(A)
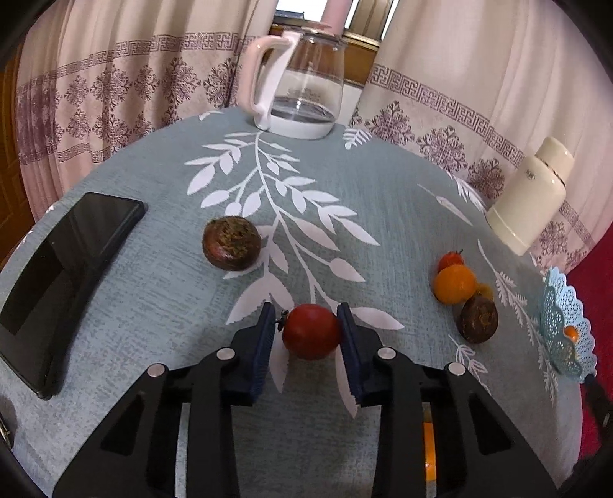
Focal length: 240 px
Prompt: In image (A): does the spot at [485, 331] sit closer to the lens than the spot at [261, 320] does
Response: no

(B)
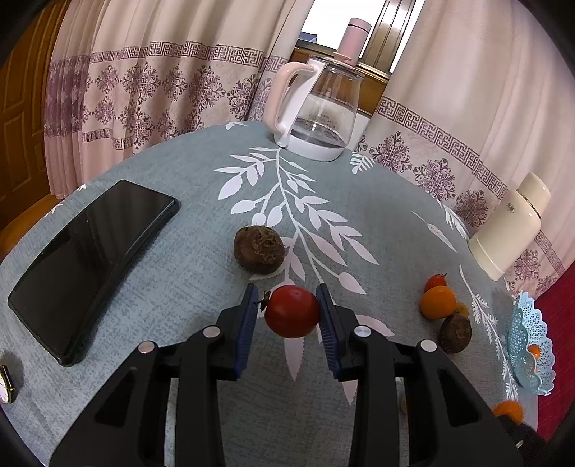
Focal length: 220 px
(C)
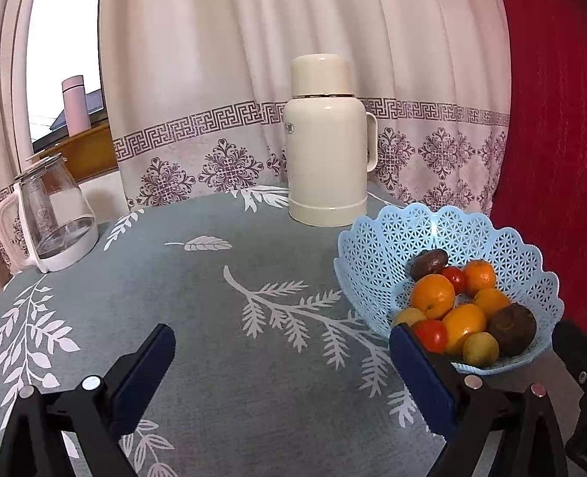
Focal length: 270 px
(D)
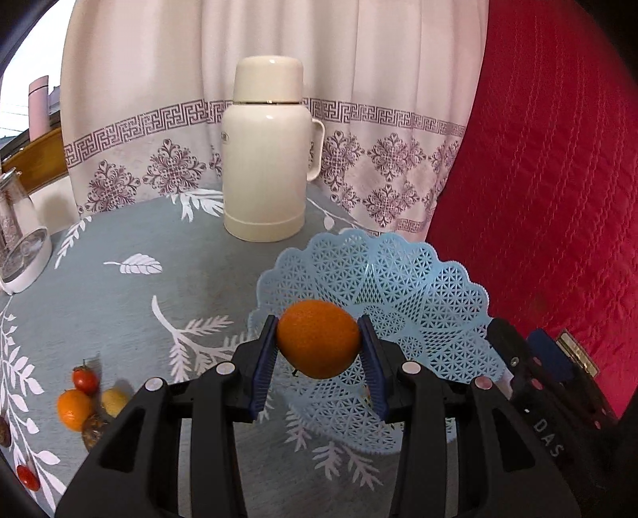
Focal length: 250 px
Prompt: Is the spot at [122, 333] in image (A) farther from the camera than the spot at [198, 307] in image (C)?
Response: no

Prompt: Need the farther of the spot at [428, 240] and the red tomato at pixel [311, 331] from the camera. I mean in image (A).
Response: spot at [428, 240]

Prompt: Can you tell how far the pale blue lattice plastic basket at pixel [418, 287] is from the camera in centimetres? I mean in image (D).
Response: 25.1

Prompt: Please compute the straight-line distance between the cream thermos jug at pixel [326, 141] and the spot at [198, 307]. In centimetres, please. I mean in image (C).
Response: 25.6

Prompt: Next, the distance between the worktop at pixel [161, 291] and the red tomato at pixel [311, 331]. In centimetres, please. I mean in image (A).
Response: 9.2

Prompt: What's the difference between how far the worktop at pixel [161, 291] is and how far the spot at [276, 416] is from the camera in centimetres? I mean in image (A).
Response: 2.7

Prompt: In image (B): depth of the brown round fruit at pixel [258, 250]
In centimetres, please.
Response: 15.9

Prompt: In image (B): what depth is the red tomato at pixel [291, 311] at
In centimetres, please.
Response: 10.3

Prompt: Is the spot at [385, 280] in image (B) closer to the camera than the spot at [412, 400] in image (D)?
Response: no

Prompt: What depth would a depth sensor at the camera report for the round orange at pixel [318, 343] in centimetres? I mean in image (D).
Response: 9.7

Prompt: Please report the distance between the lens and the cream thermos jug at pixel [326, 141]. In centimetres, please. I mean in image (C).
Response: 33.6

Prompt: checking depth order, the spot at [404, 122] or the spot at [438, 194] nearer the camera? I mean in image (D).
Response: spot at [404, 122]

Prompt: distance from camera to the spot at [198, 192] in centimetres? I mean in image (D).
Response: 41.3

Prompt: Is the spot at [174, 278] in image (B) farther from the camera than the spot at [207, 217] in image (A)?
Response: no

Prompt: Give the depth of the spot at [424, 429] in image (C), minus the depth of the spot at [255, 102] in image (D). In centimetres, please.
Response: -11.4

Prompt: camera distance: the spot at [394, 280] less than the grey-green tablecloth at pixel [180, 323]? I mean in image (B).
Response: no

